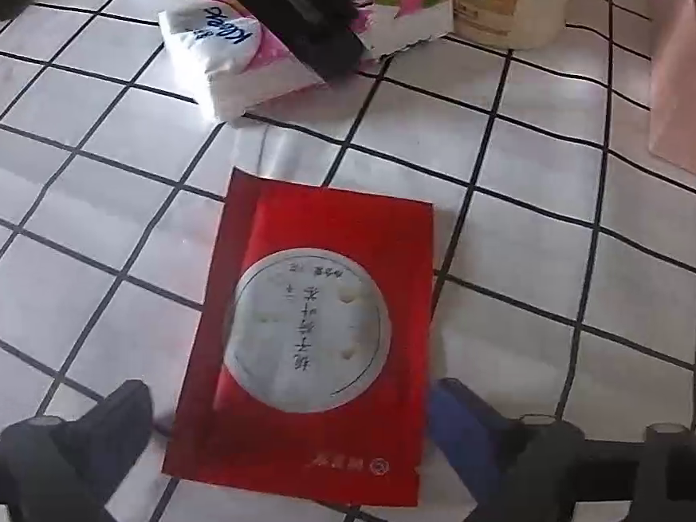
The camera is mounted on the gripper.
width across the red sachet: 60 mm
